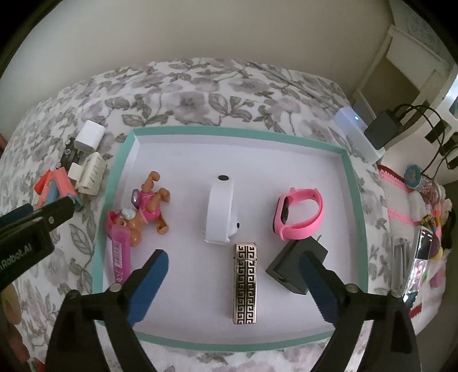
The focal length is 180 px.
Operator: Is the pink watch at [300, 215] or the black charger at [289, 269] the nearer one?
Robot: black charger
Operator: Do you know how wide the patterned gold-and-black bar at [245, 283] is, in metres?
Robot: 0.020
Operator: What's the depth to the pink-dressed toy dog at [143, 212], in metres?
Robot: 0.152
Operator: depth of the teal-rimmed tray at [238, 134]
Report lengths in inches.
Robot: 7.9
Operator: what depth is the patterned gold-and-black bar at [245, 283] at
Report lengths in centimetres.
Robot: 14.7
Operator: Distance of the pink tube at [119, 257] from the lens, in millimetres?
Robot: 127
